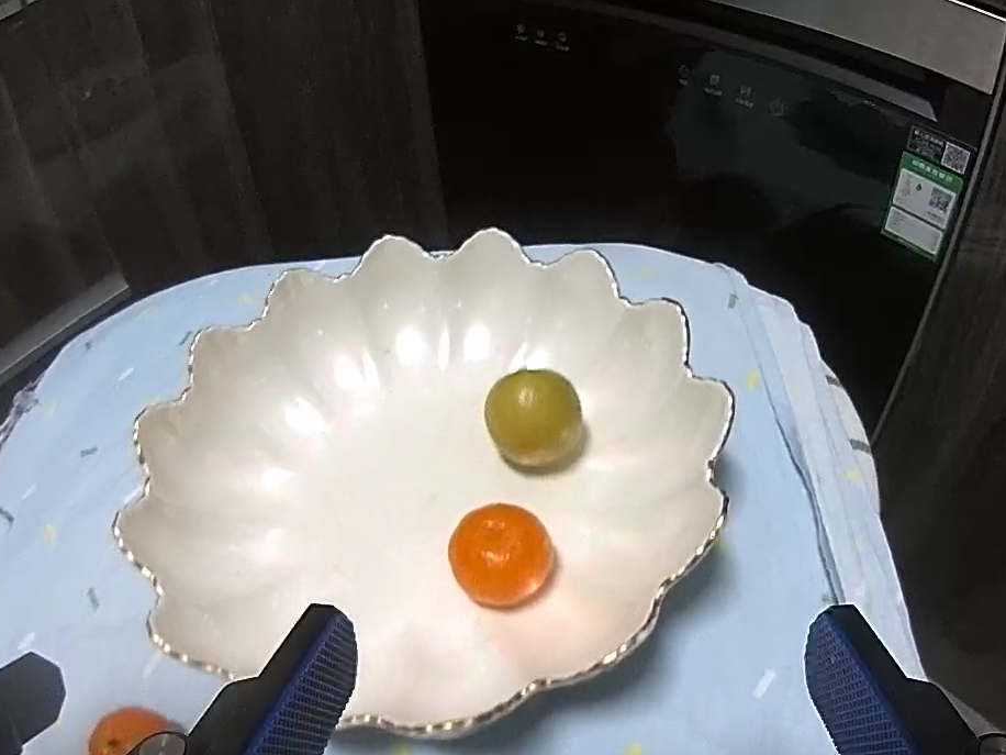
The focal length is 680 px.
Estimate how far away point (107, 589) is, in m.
0.296
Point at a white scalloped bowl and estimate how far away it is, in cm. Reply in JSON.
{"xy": [283, 455], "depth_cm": 34.8}
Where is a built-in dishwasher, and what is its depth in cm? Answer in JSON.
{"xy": [715, 104], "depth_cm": 46.0}
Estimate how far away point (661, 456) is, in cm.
31.5
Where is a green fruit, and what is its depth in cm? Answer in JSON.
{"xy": [533, 414], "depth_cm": 31.5}
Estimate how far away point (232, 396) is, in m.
0.335
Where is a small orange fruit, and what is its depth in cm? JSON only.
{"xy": [502, 552], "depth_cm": 27.5}
